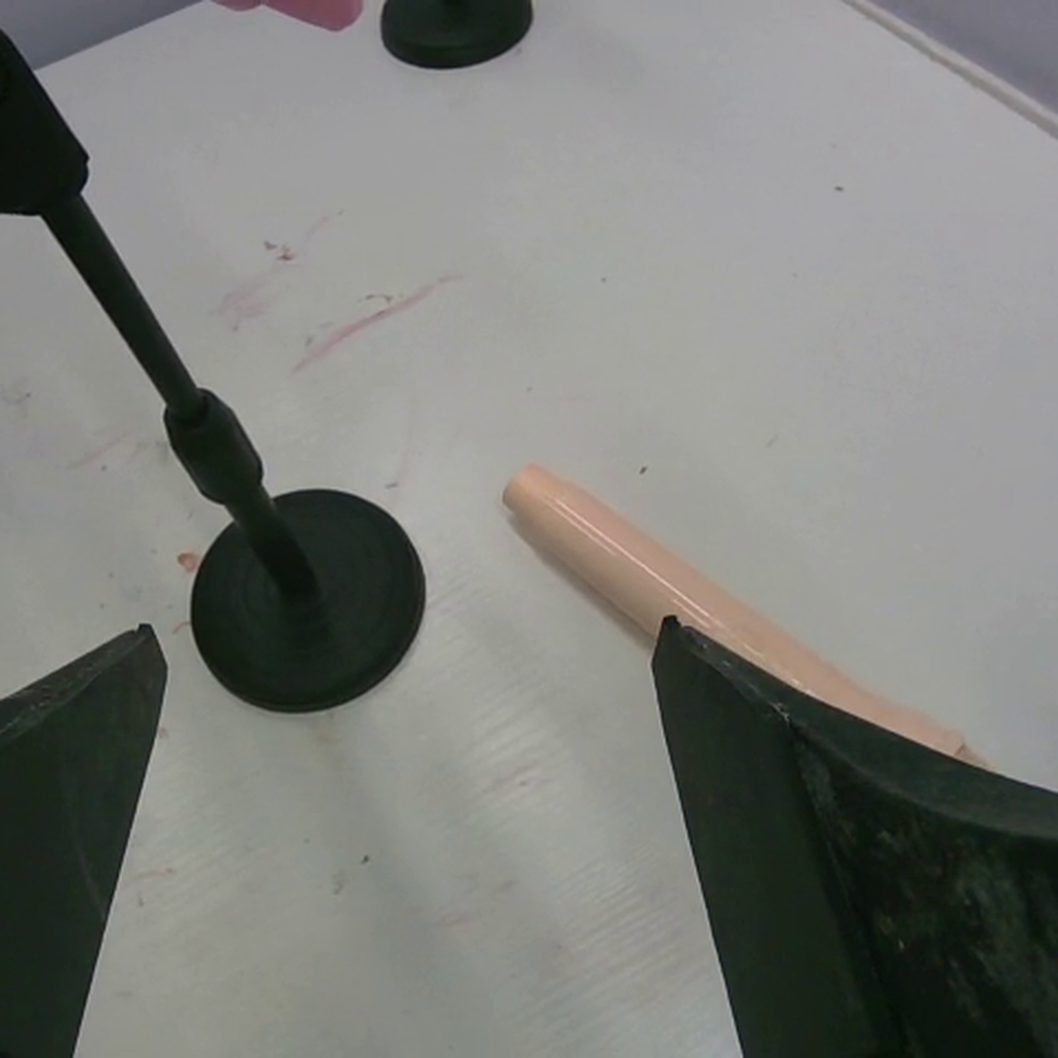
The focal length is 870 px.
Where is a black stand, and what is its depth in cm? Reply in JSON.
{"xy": [439, 34], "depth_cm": 59.9}
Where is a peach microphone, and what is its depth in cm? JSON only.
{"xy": [653, 585], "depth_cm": 36.1}
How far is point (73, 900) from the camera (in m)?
0.112
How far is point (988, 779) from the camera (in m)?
0.082
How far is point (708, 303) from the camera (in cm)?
46.9
